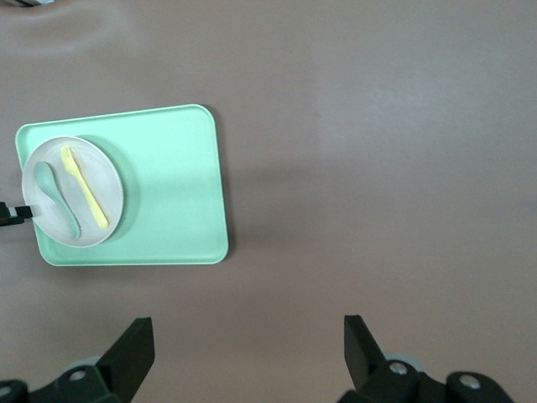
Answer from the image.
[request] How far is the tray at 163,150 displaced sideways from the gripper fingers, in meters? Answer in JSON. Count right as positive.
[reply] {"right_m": -0.165}
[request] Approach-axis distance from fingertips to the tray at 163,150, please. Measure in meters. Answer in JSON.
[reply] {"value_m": 0.393}
